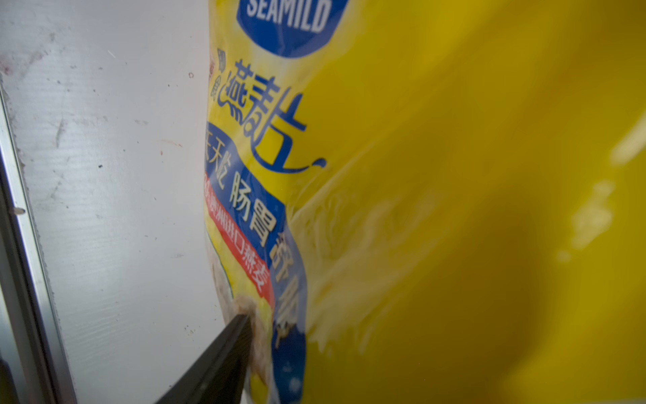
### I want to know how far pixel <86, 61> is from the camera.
Depth: 17.3 cm.

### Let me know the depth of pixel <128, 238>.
Roughly 19.4 cm.

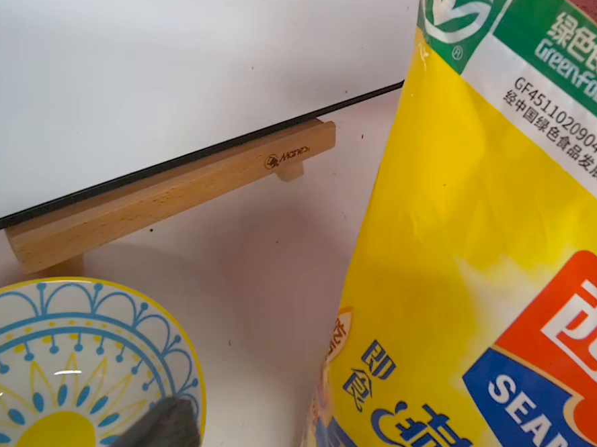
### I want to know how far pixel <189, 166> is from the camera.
Depth: 29.3 cm.

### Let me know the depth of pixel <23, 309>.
Roughly 24.7 cm.

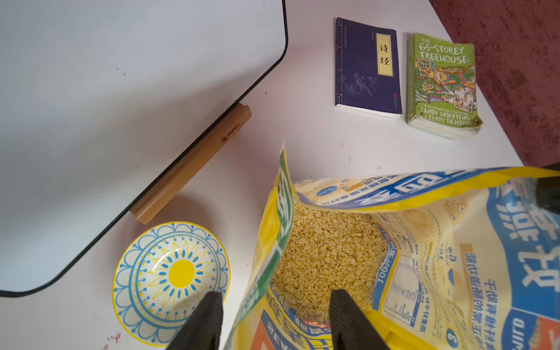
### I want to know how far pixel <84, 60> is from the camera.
Depth: 17.2 cm.

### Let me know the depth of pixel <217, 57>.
Roughly 26.7 cm.

